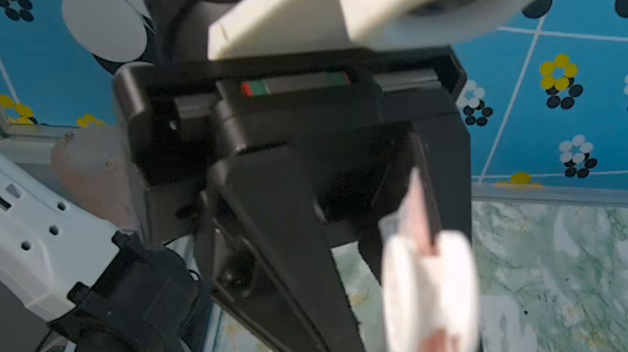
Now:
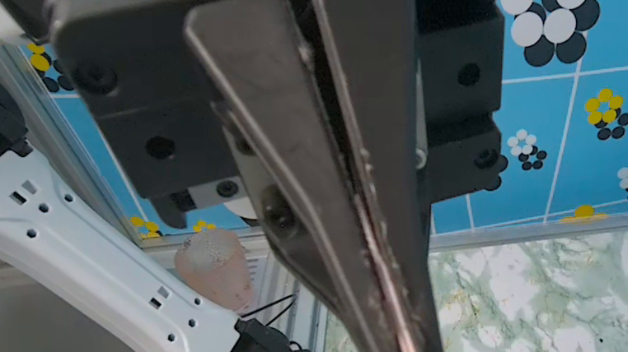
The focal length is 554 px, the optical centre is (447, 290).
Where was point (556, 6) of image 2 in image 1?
out of view
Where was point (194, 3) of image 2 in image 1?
moved
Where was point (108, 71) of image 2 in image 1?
moved
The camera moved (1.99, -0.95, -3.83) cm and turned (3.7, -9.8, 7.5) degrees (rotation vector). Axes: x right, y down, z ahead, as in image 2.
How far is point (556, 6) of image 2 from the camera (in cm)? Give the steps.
In image 1: out of view, so can't triangulate
Depth ≈ 57.8 cm
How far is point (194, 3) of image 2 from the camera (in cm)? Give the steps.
In image 1: it moved, so can't triangulate
Depth ≈ 11.1 cm
